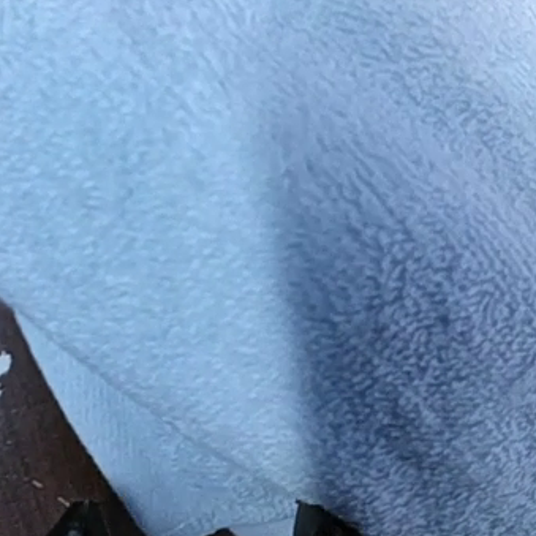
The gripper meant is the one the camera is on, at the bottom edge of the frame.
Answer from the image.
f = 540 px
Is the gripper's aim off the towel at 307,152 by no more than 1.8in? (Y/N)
N.
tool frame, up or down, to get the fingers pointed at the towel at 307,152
Up.
